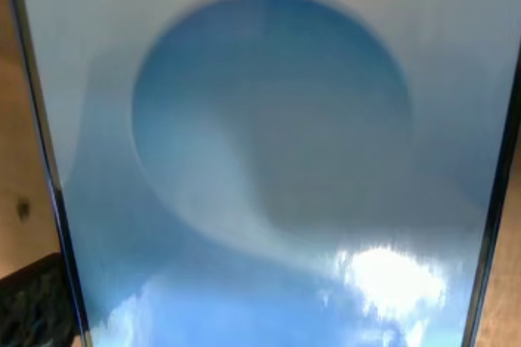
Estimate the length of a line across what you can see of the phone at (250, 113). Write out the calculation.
True span ~ 7.8 cm
Edges: (36, 113), (520, 113)
Span in pixels = 520 - 36 = 484 px
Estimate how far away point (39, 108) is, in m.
0.076
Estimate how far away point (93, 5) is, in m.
0.069
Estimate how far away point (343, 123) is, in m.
0.075
